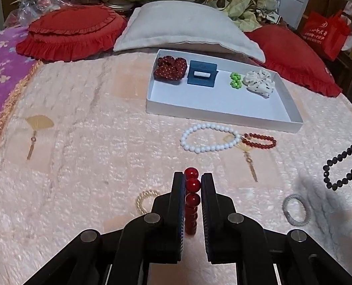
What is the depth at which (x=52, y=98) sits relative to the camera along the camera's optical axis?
37.2cm

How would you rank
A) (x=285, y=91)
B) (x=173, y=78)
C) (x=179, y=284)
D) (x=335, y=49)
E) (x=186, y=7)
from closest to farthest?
1. (x=179, y=284)
2. (x=173, y=78)
3. (x=285, y=91)
4. (x=186, y=7)
5. (x=335, y=49)

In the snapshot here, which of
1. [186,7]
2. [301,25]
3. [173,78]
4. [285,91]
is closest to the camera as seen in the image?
[173,78]

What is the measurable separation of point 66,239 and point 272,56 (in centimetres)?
71.8

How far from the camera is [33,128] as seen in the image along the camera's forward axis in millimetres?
317

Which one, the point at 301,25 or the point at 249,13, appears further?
the point at 301,25

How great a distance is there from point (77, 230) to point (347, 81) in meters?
1.45

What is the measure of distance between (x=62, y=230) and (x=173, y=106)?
0.27 meters

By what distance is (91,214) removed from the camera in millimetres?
248

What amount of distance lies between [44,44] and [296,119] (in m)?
0.69

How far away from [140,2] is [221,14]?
42.2cm

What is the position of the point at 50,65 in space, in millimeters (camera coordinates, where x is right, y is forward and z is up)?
(-334, 440, 196)

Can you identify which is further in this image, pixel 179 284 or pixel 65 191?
pixel 65 191

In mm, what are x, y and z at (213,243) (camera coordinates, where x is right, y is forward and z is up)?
(13, 69, -38)

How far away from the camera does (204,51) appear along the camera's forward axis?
58.6cm

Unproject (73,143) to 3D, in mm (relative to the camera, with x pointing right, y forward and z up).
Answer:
(-172, 314, -3)

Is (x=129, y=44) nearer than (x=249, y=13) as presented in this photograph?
Yes

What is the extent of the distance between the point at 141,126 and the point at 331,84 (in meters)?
0.67

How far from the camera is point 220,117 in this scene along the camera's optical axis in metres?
0.38

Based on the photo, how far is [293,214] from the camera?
28.2cm

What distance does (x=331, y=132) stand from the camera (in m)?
0.43

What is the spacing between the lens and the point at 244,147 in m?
0.36

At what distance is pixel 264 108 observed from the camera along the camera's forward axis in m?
0.44
